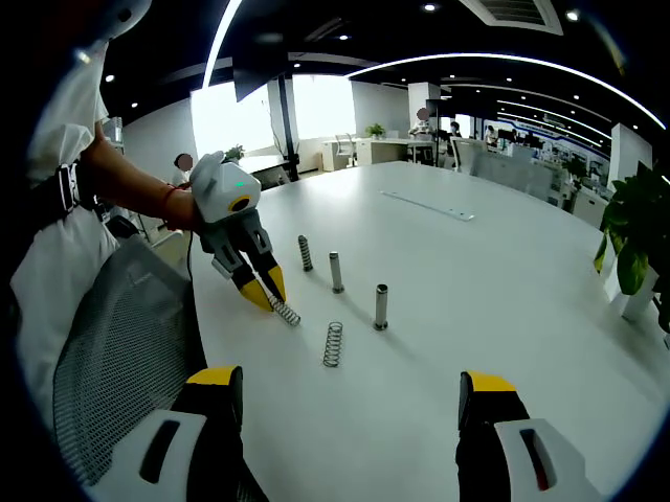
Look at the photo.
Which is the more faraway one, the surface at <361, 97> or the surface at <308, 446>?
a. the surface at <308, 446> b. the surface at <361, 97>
b.
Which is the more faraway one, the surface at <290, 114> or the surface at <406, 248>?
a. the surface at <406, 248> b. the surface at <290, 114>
b.
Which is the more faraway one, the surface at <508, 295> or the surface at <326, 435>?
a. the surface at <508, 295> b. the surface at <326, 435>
a.
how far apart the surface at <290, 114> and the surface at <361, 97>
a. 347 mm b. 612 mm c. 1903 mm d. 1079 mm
c.
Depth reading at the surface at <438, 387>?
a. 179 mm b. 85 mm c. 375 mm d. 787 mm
a.
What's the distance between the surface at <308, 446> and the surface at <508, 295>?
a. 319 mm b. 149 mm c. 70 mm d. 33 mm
a.
